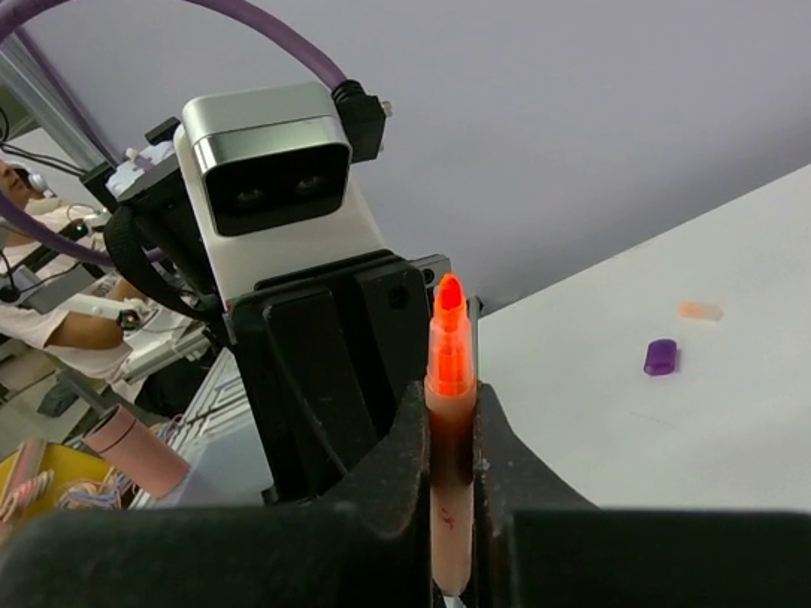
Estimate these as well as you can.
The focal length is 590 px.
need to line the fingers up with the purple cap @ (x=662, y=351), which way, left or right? right
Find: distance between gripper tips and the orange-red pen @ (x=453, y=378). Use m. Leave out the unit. 0.036
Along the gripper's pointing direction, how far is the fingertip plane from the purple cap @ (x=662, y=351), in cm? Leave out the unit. 23.0
